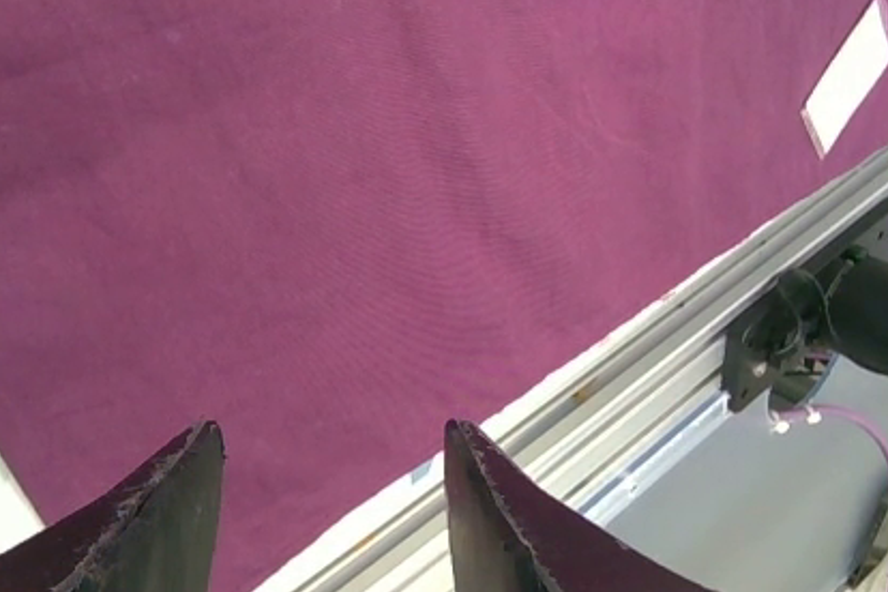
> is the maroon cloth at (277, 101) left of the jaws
Yes
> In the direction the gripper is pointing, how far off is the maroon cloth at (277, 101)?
Looks like 11.1 cm.
